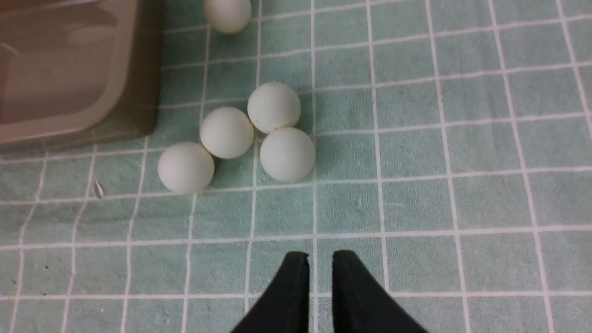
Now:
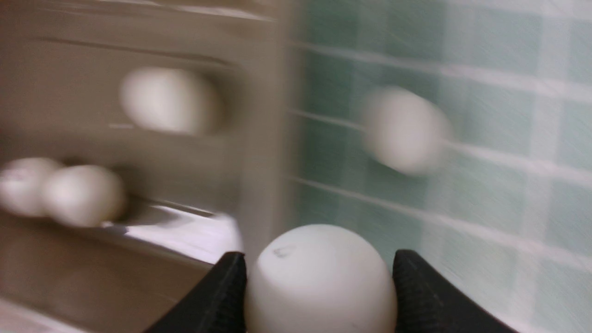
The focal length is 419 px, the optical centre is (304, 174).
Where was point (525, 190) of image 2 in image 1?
[302, 25]
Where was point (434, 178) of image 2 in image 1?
[251, 36]
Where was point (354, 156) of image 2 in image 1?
[203, 39]
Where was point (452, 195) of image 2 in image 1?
[264, 42]
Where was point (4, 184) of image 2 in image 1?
out of view
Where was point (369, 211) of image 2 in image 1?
[218, 67]
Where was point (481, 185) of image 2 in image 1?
[278, 31]
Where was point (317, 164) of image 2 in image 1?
[181, 51]
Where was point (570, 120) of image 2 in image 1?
out of view
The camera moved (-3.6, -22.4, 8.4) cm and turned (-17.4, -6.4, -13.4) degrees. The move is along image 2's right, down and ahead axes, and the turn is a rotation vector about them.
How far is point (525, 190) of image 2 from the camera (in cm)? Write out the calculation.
Match in image 1: (302, 25)
Lens distortion: small
Corrected for the turn = (302, 25) rotated by (17.4, 6.4, 13.4) degrees = (411, -133)
Shift in y = -133 − 190 = -323 px
Pixels from centre = -133 − 174 = -307 px
Depth = (focal length × move down − pixels from centre × move ahead) ÷ shift = (419 × (-22.4) − (-307) × 8.4) ÷ (-323) = (-9385.6 − (-2578.8)) ÷ (-323) = -6806.8 ÷ (-323) = 21.1 cm
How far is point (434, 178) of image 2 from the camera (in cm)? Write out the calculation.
Match in image 1: (251, 36)
Lens distortion: small
Corrected for the turn = (251, 36) rotated by (17.4, 6.4, 13.4) degrees = (349, -129)
Shift in y = -129 − 178 = -307 px
Pixels from centre = -129 − 174 = -303 px
Depth = (focal length × move down − pixels from centre × move ahead) ÷ shift = (419 × (-22.4) − (-303) × 8.4) ÷ (-307) = (-9385.6 − (-2545.2)) ÷ (-307) = -6840.4 ÷ (-307) = 22.3 cm
